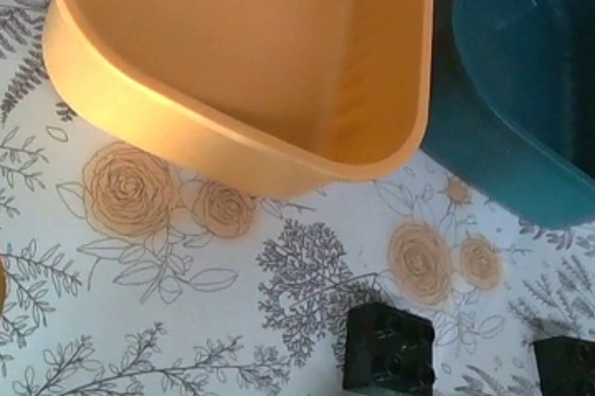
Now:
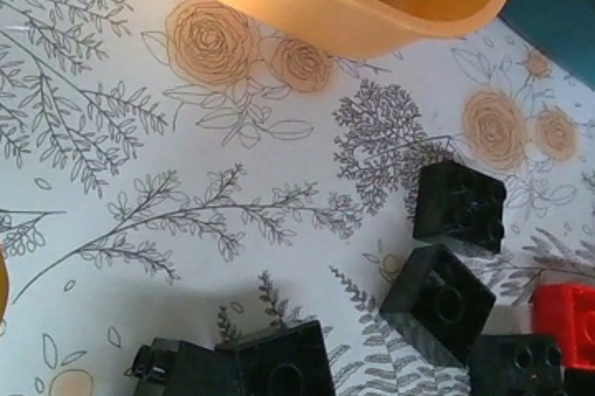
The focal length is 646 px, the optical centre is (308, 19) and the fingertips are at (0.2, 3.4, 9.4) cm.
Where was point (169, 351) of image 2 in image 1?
out of view
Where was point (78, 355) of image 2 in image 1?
out of view
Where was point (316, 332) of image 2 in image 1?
out of view
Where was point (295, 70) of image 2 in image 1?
[217, 214]
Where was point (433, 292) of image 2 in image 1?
out of view
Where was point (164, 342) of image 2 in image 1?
out of view
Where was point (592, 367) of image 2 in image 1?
out of view
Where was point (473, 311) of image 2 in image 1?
out of view
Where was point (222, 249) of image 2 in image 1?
out of view
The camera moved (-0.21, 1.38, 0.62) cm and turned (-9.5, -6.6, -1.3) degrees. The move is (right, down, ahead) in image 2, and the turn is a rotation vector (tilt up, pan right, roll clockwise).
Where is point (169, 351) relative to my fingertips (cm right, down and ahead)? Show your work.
Match in image 1: out of view, so can't triangulate
Depth ~ 19.1 cm
Right of the camera = (x - centre x) * depth / focal length = (169 - 308) * 19.1 / 646 = -4.1 cm
Down from the camera = (y - centre y) * depth / focal length = (351 - 19) * 19.1 / 646 = 9.8 cm
Offset = (right, down, depth) - fingertips = (-4.1, 9.8, 19.1) - (0.2, 3.4, 9.4) = (-4.3, 6.4, 9.7) cm
Is that point where the fingertips would close? no
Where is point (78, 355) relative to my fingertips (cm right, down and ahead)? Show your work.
Match in image 1: out of view, so can't triangulate
Depth ~ 19.9 cm
Right of the camera ~ -7.2 cm
Down from the camera ~ 10.5 cm
Offset = (right, down, depth) - fingertips = (-7.2, 10.5, 19.9) - (0.2, 3.4, 9.4) = (-7.4, 7.1, 10.5) cm
Is that point where the fingertips would close? no
